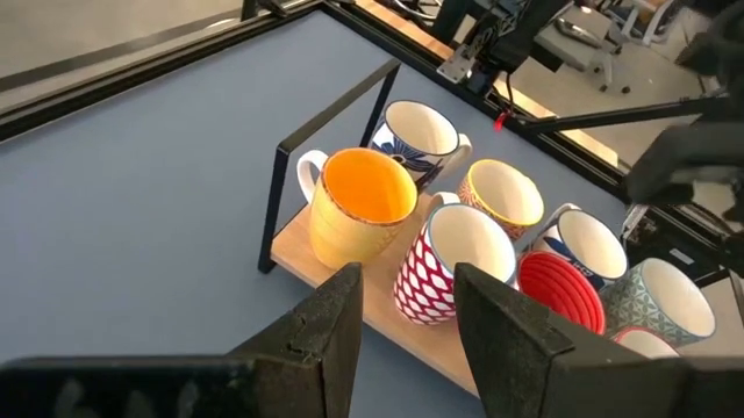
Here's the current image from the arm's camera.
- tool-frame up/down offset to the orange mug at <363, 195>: down 49 mm
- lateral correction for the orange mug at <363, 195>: left
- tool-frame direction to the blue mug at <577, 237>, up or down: down
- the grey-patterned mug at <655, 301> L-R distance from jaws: right 246 mm
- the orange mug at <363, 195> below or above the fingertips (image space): above
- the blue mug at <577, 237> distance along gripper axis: 254 mm
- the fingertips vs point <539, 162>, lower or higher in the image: lower
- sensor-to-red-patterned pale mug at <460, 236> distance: 329 mm
